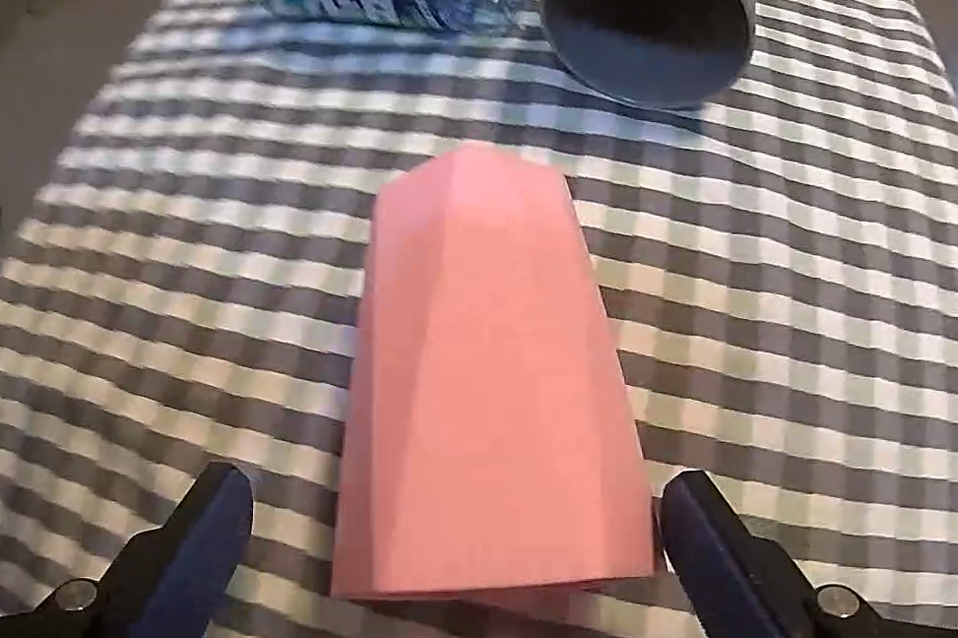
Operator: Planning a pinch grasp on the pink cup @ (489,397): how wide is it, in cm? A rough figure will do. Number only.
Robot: 5
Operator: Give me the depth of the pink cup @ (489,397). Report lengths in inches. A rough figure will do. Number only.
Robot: 4
